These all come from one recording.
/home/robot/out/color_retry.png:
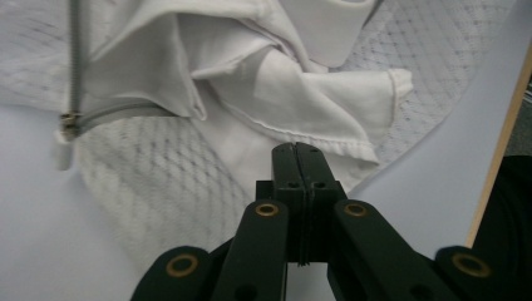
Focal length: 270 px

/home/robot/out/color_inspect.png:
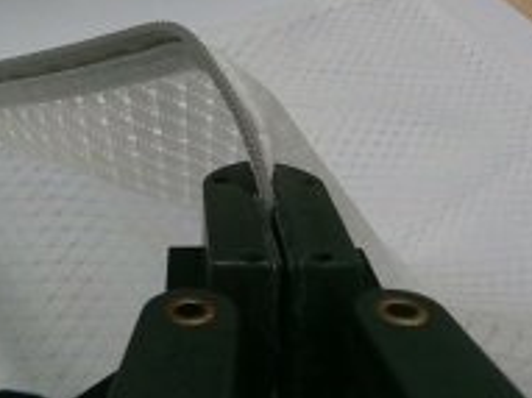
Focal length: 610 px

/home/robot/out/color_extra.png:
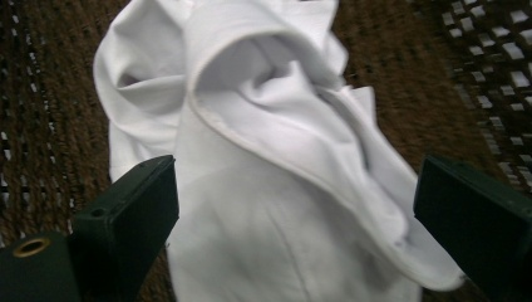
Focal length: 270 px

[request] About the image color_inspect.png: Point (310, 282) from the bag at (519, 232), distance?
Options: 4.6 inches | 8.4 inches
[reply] 8.4 inches
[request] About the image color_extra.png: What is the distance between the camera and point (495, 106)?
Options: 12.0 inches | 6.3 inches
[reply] 6.3 inches
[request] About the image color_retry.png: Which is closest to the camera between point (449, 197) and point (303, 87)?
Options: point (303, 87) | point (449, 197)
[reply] point (303, 87)
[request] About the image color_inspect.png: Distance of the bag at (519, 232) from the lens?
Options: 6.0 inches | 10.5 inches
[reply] 10.5 inches
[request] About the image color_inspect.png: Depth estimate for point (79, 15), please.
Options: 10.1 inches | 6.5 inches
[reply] 10.1 inches
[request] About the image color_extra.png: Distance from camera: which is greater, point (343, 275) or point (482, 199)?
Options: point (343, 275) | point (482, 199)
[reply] point (343, 275)
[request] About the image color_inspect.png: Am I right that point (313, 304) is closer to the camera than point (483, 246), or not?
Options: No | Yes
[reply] Yes
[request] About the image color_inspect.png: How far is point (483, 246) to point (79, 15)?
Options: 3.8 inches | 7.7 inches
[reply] 7.7 inches
